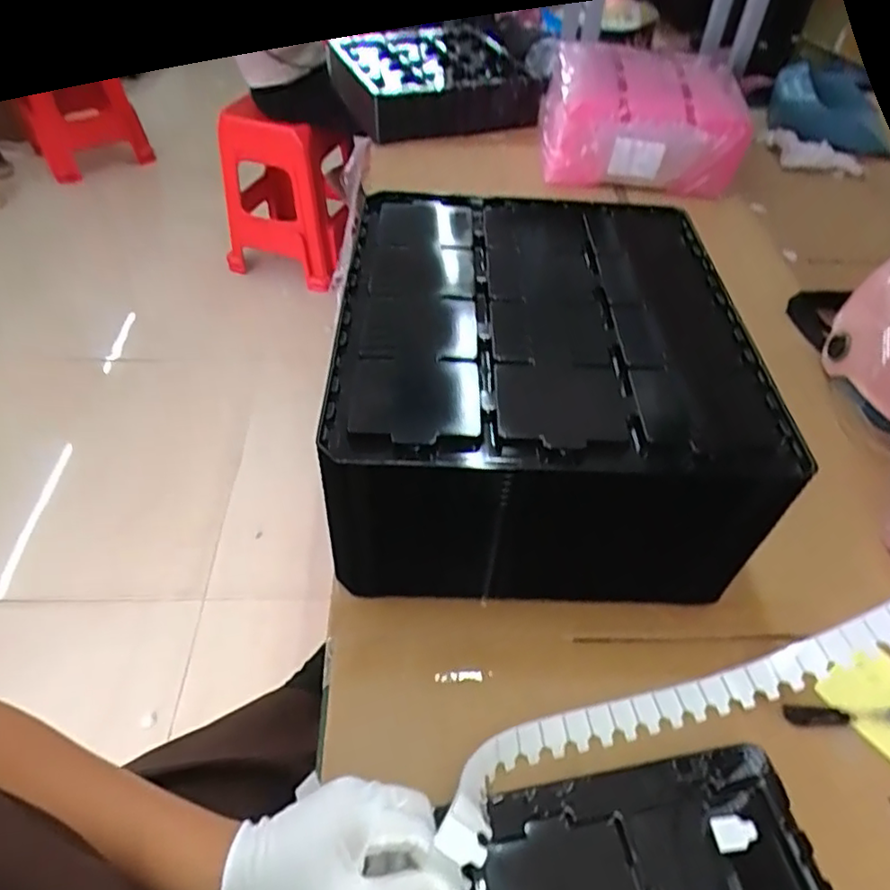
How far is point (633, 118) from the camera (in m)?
0.971
